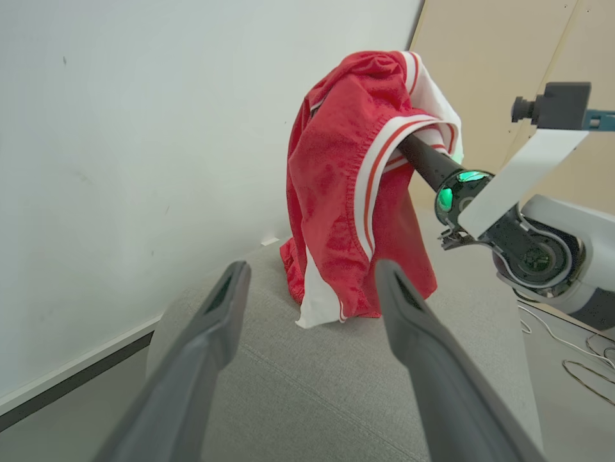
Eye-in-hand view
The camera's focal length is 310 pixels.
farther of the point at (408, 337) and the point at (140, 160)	the point at (140, 160)
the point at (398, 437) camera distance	13.1 in
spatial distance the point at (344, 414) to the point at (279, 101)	29.3 in
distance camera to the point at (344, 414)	13.7 in
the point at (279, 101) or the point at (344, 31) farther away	the point at (344, 31)
